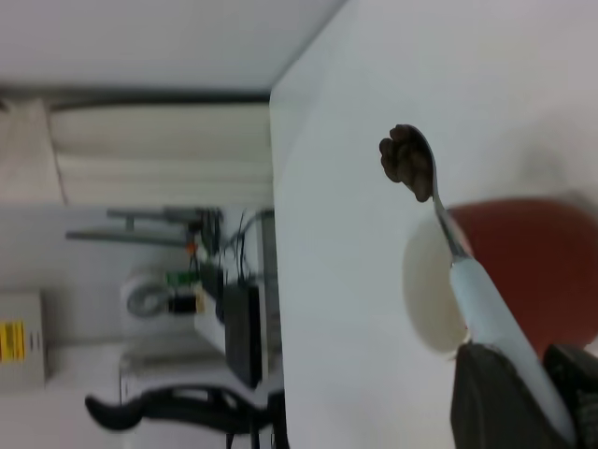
The camera is separated from the red cup at (533, 271) by 27 cm.
Of pixel (67, 293) and pixel (198, 151), the camera is farther from pixel (67, 293).
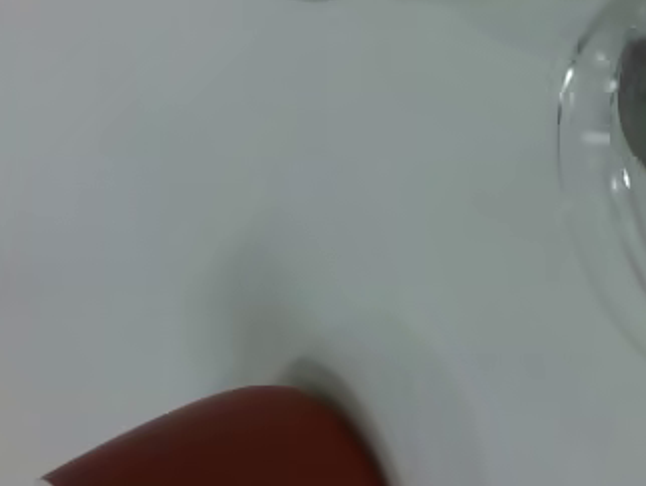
The camera is separated from pixel (53, 49) by 53 cm.
Of pixel (239, 1) and pixel (542, 250), the camera is farther from pixel (239, 1).
